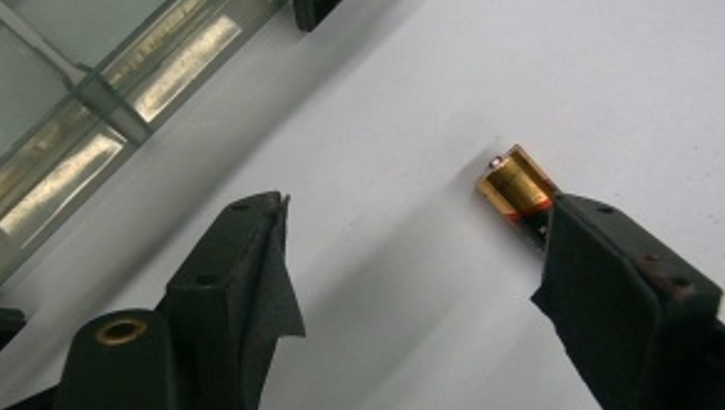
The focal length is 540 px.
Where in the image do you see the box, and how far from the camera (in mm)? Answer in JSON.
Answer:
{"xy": [21, 70], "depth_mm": 125}

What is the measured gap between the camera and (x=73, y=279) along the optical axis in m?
0.120

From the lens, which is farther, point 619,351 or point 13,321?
point 13,321

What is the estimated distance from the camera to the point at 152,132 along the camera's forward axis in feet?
0.412

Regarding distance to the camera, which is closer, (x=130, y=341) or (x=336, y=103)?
(x=130, y=341)

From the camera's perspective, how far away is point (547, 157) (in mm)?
140

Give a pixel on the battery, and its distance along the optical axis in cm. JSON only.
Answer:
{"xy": [512, 185], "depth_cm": 12.6}

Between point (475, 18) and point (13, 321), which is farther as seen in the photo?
point (475, 18)

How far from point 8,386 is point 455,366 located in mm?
100

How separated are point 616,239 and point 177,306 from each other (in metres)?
0.057

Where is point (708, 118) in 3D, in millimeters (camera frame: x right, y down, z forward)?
(96, -24, 148)

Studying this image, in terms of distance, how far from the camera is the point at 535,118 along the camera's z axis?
141mm

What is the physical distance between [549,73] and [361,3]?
0.053 meters

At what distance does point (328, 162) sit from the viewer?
132mm

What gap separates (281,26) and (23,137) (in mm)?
70

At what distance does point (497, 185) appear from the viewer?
0.127m

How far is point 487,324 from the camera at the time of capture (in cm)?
13.2

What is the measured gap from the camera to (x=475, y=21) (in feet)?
0.466

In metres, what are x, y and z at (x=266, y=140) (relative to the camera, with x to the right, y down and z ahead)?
(-0.023, -0.016, 0.130)
